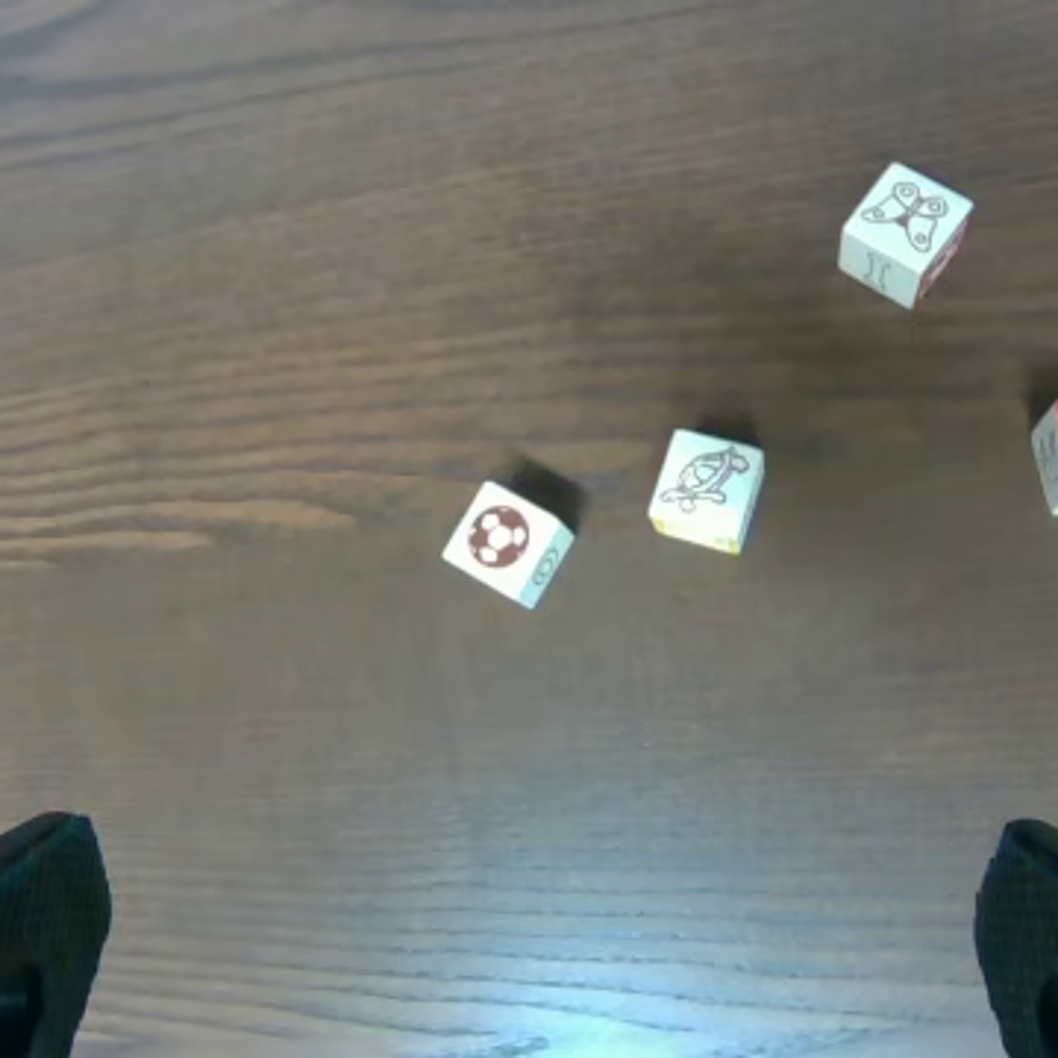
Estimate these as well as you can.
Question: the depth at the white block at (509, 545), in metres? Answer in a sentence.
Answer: The camera sees the white block at (509, 545) at a depth of 0.315 metres.

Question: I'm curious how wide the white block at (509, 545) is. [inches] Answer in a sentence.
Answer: The width across the white block at (509, 545) works out to 1.4 inches.

